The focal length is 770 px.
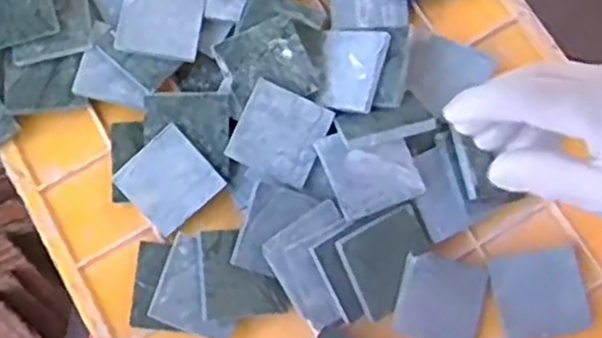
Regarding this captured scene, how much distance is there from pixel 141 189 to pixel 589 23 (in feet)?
2.625

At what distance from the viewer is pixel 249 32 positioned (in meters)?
0.441

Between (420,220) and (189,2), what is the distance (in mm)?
189

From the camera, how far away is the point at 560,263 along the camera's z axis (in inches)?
17.93

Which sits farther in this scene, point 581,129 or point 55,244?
point 55,244

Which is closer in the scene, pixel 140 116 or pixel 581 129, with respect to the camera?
pixel 581 129

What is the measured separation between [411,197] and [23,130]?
9.34 inches

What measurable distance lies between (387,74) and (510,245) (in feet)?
0.398

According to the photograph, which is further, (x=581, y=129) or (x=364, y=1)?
(x=364, y=1)

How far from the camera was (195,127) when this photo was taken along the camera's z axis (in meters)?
0.444

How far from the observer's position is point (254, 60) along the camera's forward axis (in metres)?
0.442

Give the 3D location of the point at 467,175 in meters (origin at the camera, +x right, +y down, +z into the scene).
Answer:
(0.092, 0.003, 0.441)

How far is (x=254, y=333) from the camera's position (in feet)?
1.491

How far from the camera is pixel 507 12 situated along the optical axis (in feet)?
1.605

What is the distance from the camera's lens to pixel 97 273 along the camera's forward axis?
453 mm

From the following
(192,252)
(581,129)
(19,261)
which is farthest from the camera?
(19,261)

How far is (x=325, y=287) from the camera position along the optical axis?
435mm

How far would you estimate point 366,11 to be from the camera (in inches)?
18.75

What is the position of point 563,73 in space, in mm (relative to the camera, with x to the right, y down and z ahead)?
(117, -43, 354)

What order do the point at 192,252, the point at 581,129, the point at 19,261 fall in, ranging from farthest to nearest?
the point at 19,261 → the point at 192,252 → the point at 581,129

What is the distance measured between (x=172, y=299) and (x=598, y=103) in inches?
9.42

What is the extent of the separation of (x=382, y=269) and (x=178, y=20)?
18.8cm

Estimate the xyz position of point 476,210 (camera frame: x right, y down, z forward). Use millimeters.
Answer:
(99, 22, 450)
